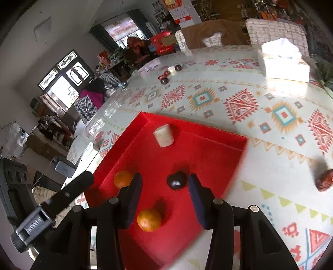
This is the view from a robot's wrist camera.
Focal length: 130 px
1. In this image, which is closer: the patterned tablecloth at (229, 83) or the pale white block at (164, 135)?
Going with the pale white block.
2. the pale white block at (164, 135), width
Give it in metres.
Somewhere near 0.028 metres.
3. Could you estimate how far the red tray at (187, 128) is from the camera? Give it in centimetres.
21.0 centimetres, roughly.
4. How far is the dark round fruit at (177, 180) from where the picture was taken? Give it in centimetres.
Depth: 15.9 centimetres.
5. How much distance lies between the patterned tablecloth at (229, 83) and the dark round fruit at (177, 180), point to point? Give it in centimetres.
roughly 25.2 centimetres
